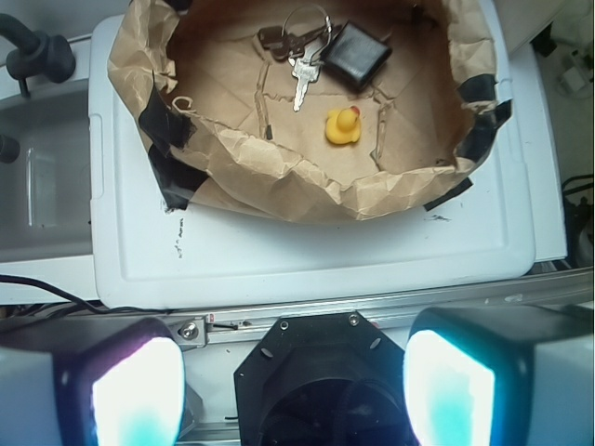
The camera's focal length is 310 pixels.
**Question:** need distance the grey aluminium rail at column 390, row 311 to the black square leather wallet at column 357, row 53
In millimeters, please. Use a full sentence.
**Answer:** The segment joining the grey aluminium rail at column 390, row 311 and the black square leather wallet at column 357, row 53 has a length of 236 mm.

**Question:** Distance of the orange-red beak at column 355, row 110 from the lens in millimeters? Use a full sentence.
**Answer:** In this image, the depth of the orange-red beak at column 355, row 110 is roughly 267 mm.

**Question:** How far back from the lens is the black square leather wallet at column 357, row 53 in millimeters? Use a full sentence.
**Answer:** The camera sees the black square leather wallet at column 357, row 53 at a depth of 266 mm.

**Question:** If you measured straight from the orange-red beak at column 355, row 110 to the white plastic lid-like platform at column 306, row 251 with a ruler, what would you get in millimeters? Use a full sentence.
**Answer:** The vector from the orange-red beak at column 355, row 110 to the white plastic lid-like platform at column 306, row 251 has a length of 134 mm.

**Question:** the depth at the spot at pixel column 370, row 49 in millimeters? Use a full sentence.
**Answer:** In this image, the depth of the spot at pixel column 370, row 49 is roughly 264 mm.

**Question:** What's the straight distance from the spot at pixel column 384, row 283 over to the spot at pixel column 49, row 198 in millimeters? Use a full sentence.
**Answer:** The direct distance between the spot at pixel column 384, row 283 and the spot at pixel column 49, row 198 works out to 339 mm.

